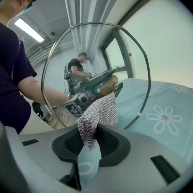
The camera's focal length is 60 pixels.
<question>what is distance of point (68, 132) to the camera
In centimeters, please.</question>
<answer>The camera is 6.3 cm from point (68, 132).</answer>
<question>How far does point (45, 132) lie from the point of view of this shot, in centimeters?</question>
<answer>Looks like 5.0 cm.</answer>
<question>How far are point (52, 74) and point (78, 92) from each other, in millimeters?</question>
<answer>Estimated: 3272 mm.</answer>
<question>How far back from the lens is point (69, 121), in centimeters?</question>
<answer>Point (69, 121) sits about 151.5 cm away.</answer>
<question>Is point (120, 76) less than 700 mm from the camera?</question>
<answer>No.</answer>
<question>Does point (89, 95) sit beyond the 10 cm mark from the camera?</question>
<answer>Yes.</answer>
